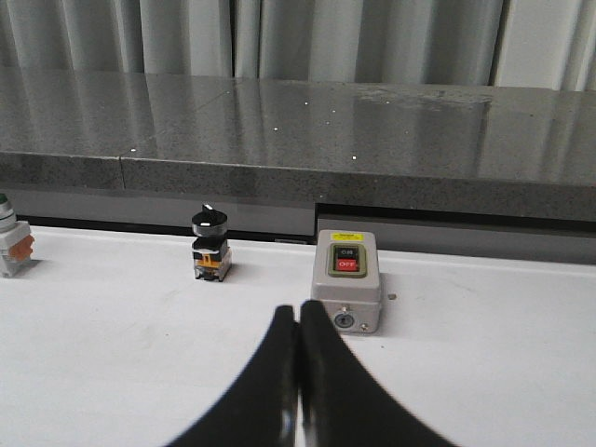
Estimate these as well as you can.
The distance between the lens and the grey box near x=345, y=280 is 38.3 cm.
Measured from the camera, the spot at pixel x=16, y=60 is 118.3 cm away.
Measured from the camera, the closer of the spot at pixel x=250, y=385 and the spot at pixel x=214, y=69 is the spot at pixel x=250, y=385.
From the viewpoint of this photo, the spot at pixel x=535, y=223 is 50.4 cm away.
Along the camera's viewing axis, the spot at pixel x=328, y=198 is 50.7 cm out.
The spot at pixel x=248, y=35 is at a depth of 106.2 cm.
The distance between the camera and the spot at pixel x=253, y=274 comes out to 48.5 cm.
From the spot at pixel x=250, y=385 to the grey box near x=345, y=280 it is 31.2 cm.
